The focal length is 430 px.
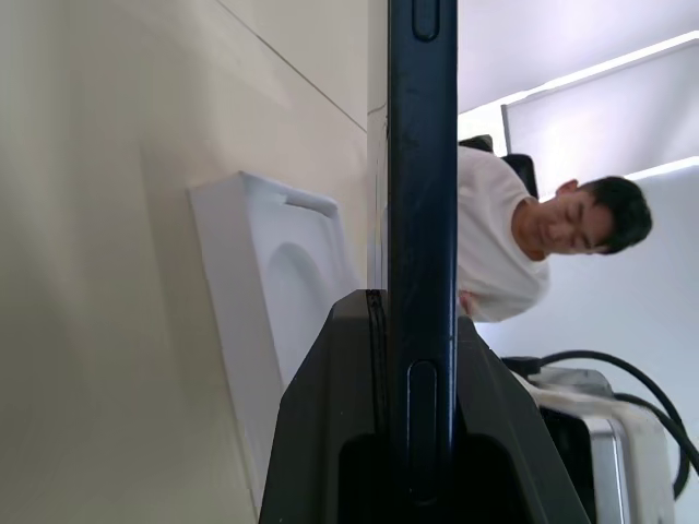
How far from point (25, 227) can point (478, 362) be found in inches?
4.63

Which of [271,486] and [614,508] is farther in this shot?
[614,508]

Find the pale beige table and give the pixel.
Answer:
(121,218)

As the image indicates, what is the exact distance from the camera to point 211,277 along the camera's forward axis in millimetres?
171

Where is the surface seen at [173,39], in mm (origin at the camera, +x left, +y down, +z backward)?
(80, -102, -194)

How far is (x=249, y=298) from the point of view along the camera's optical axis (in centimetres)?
16.8

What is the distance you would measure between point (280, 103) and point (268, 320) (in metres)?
0.176

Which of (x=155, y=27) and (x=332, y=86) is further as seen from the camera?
(x=332, y=86)

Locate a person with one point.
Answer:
[513, 246]

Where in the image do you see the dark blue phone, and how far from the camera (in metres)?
(423, 186), 0.059 metres

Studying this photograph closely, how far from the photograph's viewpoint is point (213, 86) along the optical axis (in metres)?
0.215

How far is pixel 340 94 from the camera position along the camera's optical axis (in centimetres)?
40.2

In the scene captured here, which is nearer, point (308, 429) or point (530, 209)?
point (308, 429)

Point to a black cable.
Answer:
[632,370]

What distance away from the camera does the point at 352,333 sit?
73 mm

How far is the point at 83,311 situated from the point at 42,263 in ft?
0.055

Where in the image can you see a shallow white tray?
(268, 296)

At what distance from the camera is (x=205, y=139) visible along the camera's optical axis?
198 mm

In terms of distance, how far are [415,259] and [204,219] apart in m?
0.133

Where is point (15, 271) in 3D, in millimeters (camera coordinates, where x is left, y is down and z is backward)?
(84, 2, -107)

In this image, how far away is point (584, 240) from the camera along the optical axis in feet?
3.002

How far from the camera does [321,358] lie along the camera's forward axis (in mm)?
71
